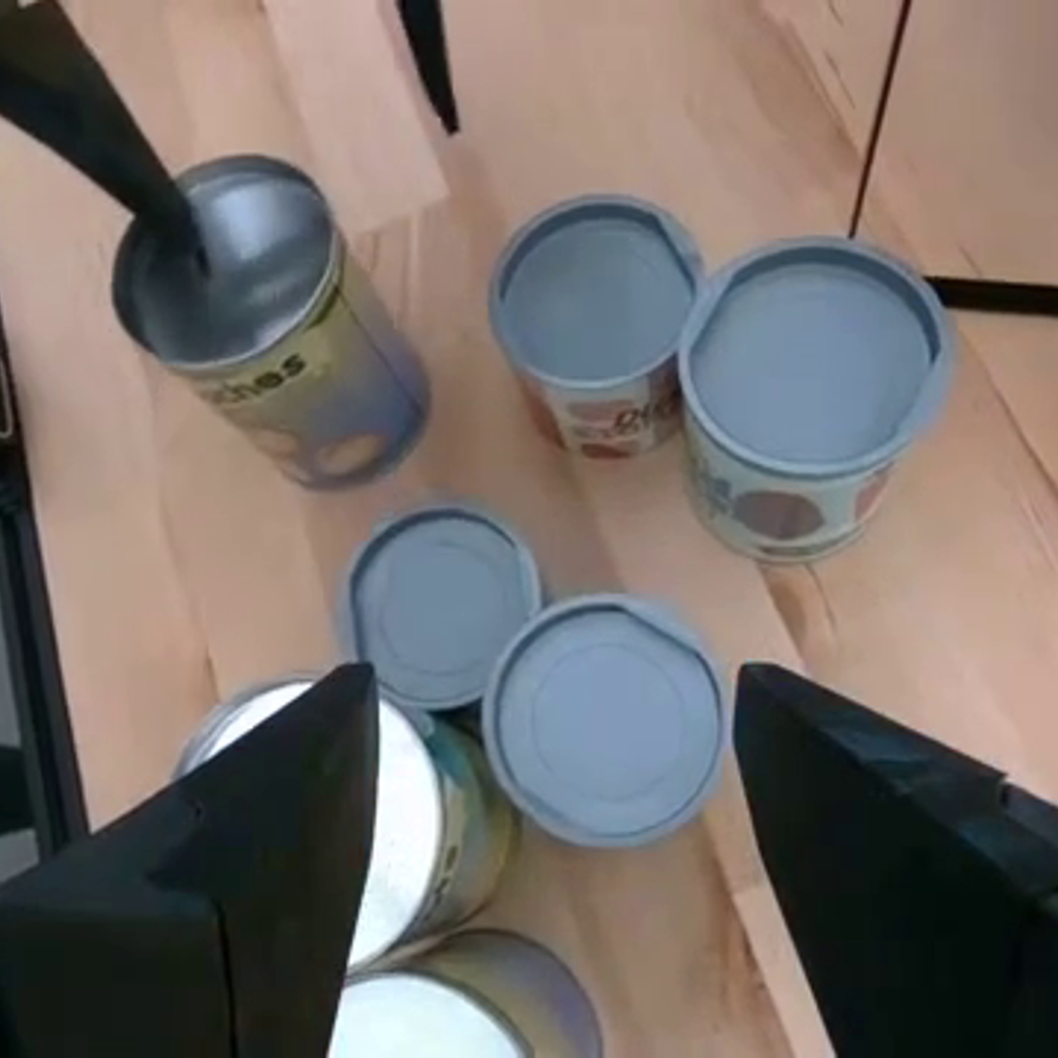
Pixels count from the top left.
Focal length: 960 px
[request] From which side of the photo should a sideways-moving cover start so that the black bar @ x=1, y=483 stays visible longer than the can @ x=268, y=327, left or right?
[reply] right
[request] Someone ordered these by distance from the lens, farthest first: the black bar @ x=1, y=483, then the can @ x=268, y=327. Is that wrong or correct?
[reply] correct
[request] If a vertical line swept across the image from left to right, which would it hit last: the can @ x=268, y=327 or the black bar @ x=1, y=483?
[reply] the can
